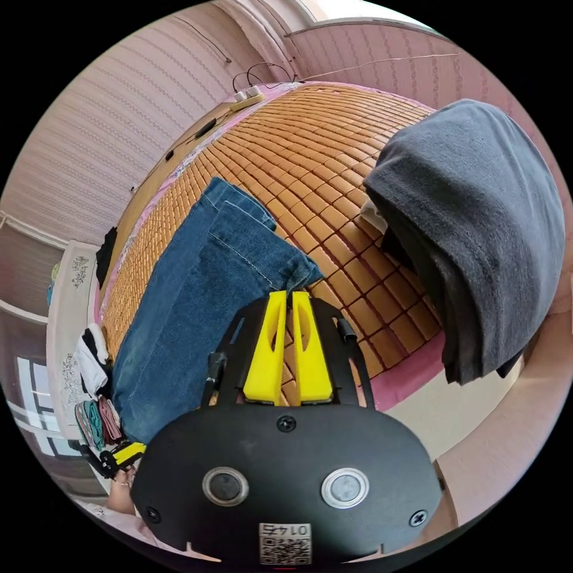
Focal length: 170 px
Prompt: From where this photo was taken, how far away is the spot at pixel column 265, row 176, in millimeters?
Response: Approximately 277 mm.

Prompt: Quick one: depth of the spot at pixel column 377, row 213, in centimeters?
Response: Approximately 14.8 cm.

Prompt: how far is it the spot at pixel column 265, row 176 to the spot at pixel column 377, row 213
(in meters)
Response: Approximately 0.235 m.

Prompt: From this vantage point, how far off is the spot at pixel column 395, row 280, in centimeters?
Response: Approximately 16.1 cm.

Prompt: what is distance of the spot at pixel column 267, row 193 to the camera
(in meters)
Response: Approximately 0.261 m.

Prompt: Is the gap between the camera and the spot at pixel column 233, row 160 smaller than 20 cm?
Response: No.

